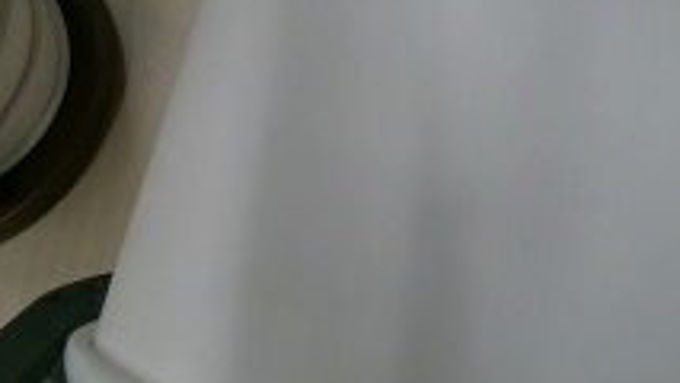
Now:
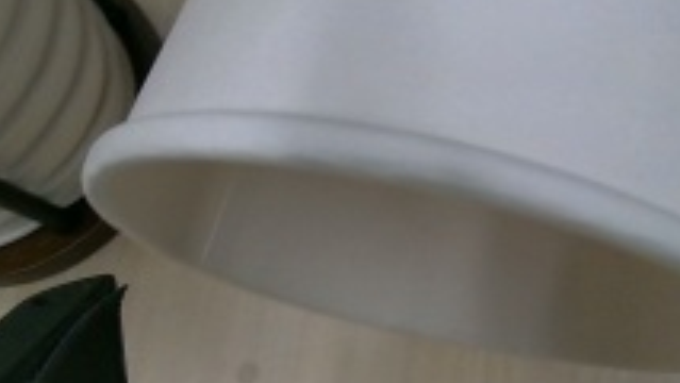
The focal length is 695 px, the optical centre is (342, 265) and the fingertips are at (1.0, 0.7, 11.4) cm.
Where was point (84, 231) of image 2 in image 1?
[19, 201]
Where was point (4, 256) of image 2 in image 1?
out of view
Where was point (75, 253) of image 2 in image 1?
[10, 225]
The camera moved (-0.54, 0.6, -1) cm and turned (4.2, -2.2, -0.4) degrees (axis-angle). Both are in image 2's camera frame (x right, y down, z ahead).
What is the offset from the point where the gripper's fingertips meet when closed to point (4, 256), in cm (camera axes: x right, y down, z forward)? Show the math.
Same point in image 1: out of view, so can't triangulate
Depth by eye ≈ 19.5 cm
Right of the camera = (x - centre x) · depth / focal length = (4 - 342) · 19.5 / 695 = -9.5 cm
Down from the camera = (y - centre y) · depth / focal length = (256 - 265) · 19.5 / 695 = -0.3 cm
From the fingertips = (right, down, depth) - fingertips = (-9.5, -0.3, 19.5) - (1.0, 0.7, 11.4) = (-10.5, -1.0, 8.1) cm
Between the fingers? no
